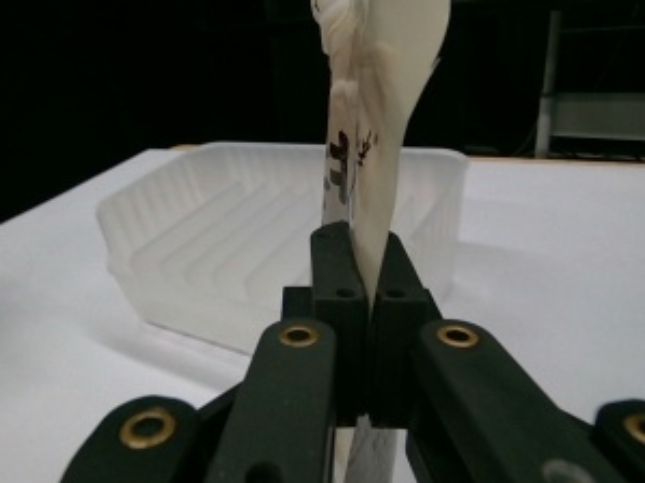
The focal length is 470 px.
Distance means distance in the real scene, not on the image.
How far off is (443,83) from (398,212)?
1609 mm

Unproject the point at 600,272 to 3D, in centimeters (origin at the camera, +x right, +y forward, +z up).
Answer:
(18.8, 32.0, -2.1)

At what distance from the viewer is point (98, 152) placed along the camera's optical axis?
130.9 cm

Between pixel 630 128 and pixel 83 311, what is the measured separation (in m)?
1.725

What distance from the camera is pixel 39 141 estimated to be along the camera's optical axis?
1160 millimetres

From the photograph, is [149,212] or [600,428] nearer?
[600,428]

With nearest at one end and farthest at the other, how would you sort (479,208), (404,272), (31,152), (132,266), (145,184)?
(404,272) < (132,266) < (145,184) < (479,208) < (31,152)

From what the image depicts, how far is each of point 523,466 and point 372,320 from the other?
38 millimetres

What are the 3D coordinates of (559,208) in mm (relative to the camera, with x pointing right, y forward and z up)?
(201, 401, 28)

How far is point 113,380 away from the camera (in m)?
0.300

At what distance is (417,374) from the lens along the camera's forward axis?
7.4cm

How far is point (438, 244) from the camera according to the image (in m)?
0.270

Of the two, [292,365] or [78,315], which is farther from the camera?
[78,315]

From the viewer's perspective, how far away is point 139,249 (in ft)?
1.139

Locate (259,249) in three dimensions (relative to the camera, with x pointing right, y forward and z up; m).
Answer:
(-0.041, 0.306, -0.005)

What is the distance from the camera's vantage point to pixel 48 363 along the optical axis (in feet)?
1.069

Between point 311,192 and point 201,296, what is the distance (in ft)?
0.410

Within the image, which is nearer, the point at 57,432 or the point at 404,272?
the point at 404,272

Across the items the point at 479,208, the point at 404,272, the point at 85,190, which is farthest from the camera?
the point at 85,190

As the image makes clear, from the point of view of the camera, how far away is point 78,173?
49.94 inches

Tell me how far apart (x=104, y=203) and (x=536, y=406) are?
1.077ft

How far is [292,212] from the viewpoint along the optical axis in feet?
1.131

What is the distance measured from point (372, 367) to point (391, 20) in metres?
0.058
